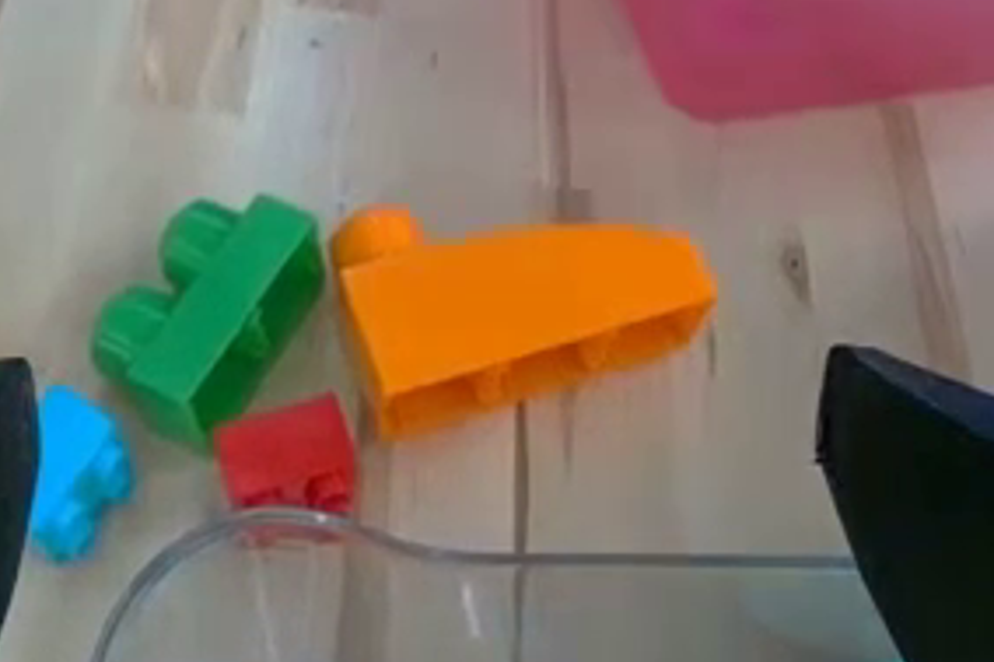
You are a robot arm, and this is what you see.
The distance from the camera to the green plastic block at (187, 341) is 11.4 inches.
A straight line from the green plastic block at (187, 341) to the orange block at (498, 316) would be 3.1 inches long.
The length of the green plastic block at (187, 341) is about 2.6 inches.
